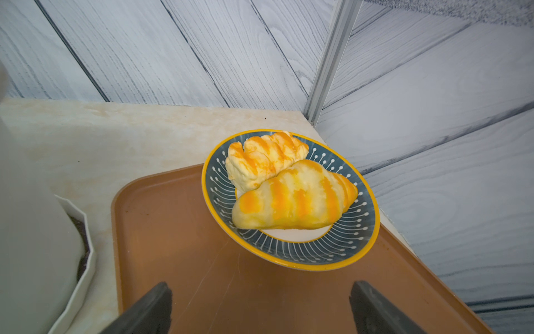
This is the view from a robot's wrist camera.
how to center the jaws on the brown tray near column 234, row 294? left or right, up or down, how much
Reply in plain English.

To line the gripper up with the brown tray, it should move 1.0 inches left and 2.5 inches down.

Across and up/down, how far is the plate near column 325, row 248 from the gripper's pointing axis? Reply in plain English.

In the gripper frame, pointing the fingers straight at the plate near column 325, row 248 calls for a shift of 2.4 inches right and 2.1 inches down.

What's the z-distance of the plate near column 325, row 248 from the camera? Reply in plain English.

The plate sits 7.3 inches from the camera.

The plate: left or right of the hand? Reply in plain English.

To bring the tool in line with the plate, nudge it right.

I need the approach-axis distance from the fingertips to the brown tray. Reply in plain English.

The axial distance from the jaws to the brown tray is 1.5 inches.

